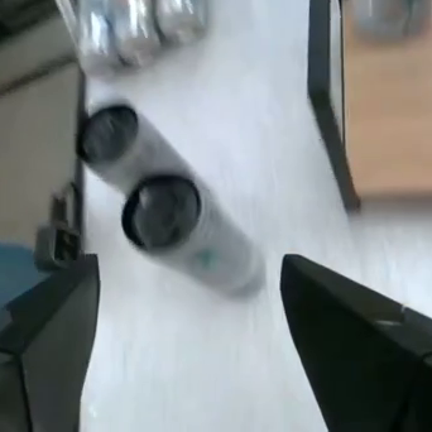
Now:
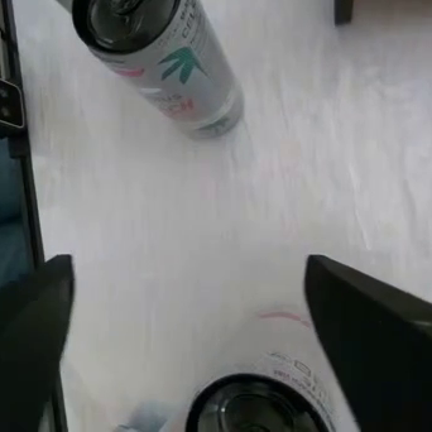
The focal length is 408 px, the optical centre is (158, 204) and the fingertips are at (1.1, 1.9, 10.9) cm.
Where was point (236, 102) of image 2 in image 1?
[257, 267]
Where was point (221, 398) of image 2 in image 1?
out of view
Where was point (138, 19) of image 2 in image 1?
[171, 226]
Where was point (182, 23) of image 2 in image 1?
[203, 228]
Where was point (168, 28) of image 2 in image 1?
[192, 234]
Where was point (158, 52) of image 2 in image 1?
[185, 250]
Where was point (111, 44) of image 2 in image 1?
[150, 242]
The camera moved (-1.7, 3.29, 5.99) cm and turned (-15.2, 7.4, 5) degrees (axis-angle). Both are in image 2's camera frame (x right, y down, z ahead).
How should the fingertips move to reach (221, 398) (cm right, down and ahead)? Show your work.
In image 1: out of view, so can't triangulate
Estimated depth: about 15.5 cm
Right of the camera = (x - centre x) * depth / focal length = (221 - 158) * 15.5 / 408 = 2.4 cm
Down from the camera = (y - centre y) * depth / focal length = (398 - 204) * 15.5 / 408 = 7.4 cm
From the fingertips = (right, down, depth) - fingertips = (2.4, 7.4, 15.5) - (1.1, 1.9, 10.9) = (1.3, 5.5, 4.6) cm
Would the fingertips close on that exact spot? no
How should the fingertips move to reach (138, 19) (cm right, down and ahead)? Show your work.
In image 1: (171, 226)
Lens distortion: small
With the camera's turn undone = (171, 226) rotated by (15.2, -7.4, -5) degrees = (115, 117)
Disparity in y = 117 - 19 = 98 px
Pixels from centre = 117 - 204 = -87 px
Depth = (focal length * move down - pixels from centre * move ahead) / disparity = (408 * 3.29 - (-87) * 5.99) / 98 = (1342.32 - (-521.13)) / 98 = 1863.45 / 98 = 19.0 cm
Right of the camera = (x - centre x) * depth / focal length = (138 - 158) * 19.0 / 408 = -0.9 cm
Down from the camera = (y - centre y) * depth / focal length = (19 - 204) * 19.0 / 408 = -8.6 cm
From the fingertips = (right, down, depth) - fingertips = (-0.9, -8.6, 19.0) - (1.1, 1.9, 10.9) = (-2.0, -10.5, 8.1) cm
Would the fingertips close on that exact spot? no
